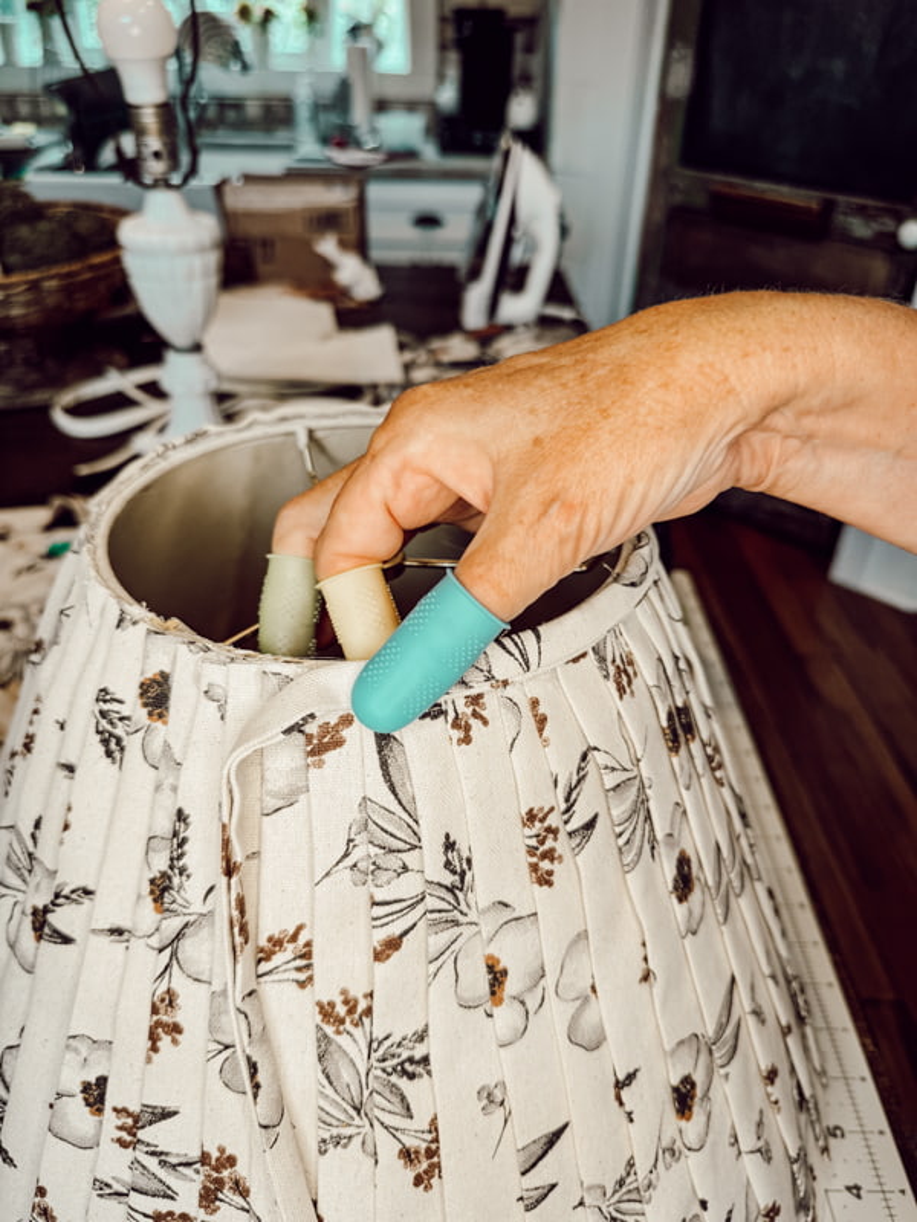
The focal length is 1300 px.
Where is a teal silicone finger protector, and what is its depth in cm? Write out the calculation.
Position in the image: (424, 657)
Edge pixels: (364, 724), (476, 599)
Apparent size = sqrt((476 - 364)^2 + (724 - 599)^2) = 168 px
Real size: about 4.7 cm
Distance = focal length * real size / apparent size = 1300 * 4.7 / 168 = 36.4 cm
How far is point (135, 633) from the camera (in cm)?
40.0
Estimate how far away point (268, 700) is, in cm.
37.5
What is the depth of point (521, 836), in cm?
38.2
